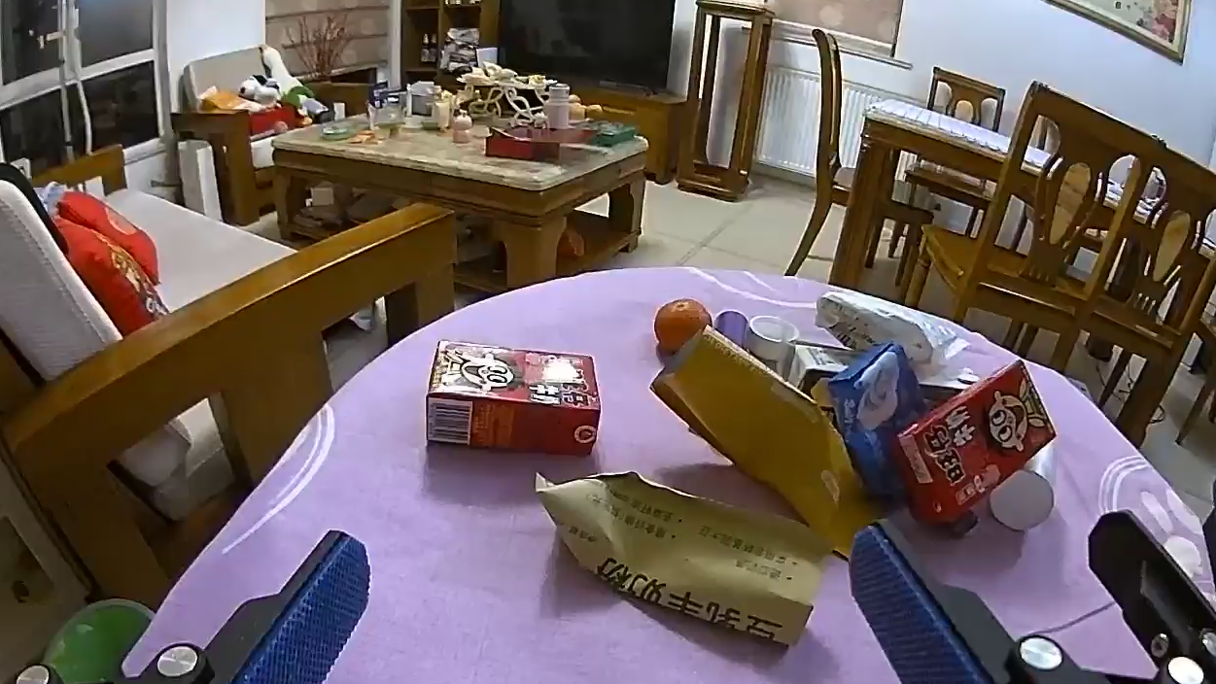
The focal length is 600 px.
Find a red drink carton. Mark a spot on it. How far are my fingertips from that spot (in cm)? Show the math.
Where the fingertips would meet: at (608, 527), depth ≈ 13.1 cm
Red drink carton: at (512, 398), depth ≈ 30.0 cm
Ahead = object depth − fingertip depth = 30.0 − 13.1 = 16.9 cm
Right of the fingertips ≈ -4.9 cm
Down from the fingertips ≈ -2.1 cm
Total distance = √(ahead² + right² + down²) = √(16.9² + (-4.9)² + (-2.1)²) = 17.7 cm
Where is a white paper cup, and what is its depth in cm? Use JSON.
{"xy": [1023, 500], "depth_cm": 27.2}
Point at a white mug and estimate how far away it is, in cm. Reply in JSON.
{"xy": [775, 340], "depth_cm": 38.0}
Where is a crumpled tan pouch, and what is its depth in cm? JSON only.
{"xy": [692, 554], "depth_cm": 23.7}
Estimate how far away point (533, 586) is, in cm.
24.3
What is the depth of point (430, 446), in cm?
30.8
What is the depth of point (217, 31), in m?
2.505
